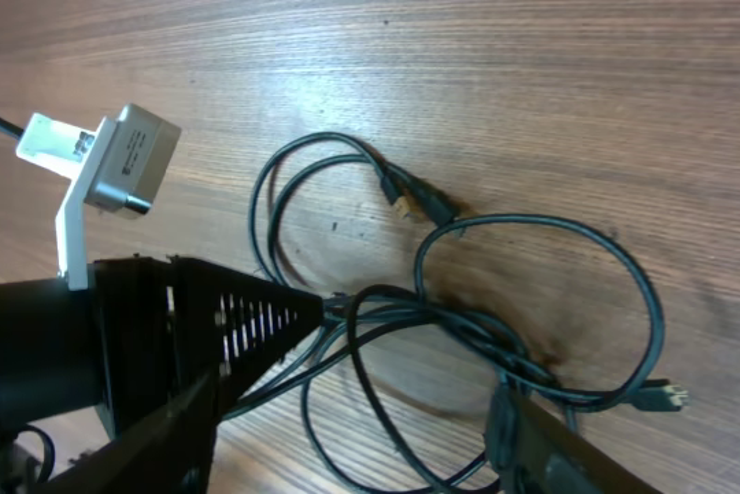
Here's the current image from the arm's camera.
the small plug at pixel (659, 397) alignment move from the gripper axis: Right: 0.155m, then down: 0.095m.
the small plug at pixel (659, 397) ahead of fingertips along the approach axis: 0.104m.
